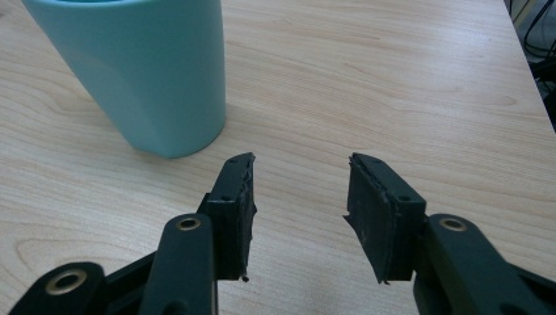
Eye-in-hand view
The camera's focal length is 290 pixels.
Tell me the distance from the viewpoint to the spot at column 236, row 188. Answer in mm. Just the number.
79
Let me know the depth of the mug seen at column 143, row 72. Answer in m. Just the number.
0.129
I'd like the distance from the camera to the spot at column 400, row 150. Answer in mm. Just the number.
190
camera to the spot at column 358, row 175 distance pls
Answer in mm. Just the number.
92
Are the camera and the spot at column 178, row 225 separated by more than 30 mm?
yep
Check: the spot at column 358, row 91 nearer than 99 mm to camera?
nope
